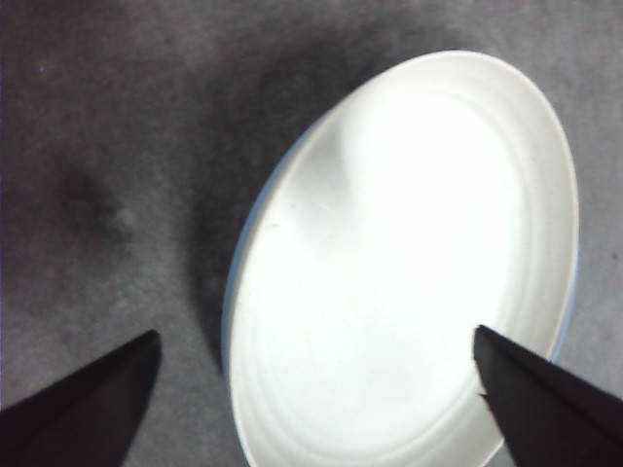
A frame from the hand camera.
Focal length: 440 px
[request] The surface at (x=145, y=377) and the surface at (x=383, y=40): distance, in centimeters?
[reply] roughly 16.5 centimeters
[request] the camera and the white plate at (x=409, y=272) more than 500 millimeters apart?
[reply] no
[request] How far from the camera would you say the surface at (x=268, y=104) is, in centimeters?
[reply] roughly 17.7 centimeters
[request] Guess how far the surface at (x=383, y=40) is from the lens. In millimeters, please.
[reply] roughly 196 millimeters
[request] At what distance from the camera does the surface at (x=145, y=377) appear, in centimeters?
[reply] roughly 11.3 centimeters
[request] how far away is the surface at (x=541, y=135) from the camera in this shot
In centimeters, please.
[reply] roughly 22.1 centimeters
